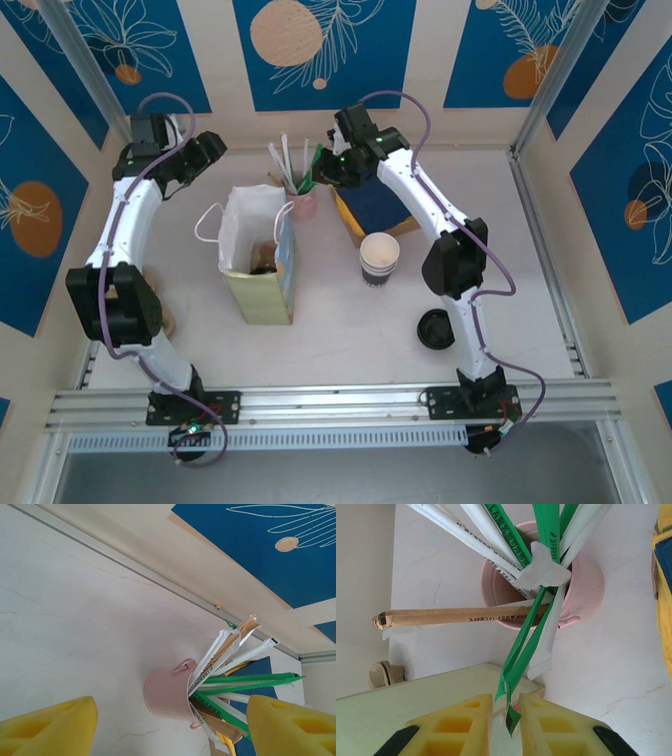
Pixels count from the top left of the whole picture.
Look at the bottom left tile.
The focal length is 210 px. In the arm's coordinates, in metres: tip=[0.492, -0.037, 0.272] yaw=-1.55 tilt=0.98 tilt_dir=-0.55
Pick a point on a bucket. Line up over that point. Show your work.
Bucket: pixel (168, 687)
Going straight down, the gripper lands at: (57, 702)
Offset right in the picture ≈ 0.138 m
Offset up in the picture ≈ 0.020 m
Picture right, in the arm's axes = (cos(yaw), sin(yaw)) = (cos(-1.55), sin(-1.55)) = (0.021, -1.000)
Picture up, in the arm's axes = (-sin(yaw), cos(yaw)) = (1.000, 0.021)
Move = offset right × picture right + offset up × picture up = 0.138 × (0.021, -1.000) + 0.020 × (1.000, 0.021) = (0.023, -0.138) m
Goal = tip + move = (0.492, -0.037) + (0.023, -0.138) = (0.515, -0.175) m
Distance to move = √(0.023² + (-0.138)²) = 0.140 m
Lined up already (within 0.02 m)? 0.140 ≥ 0.02, so no
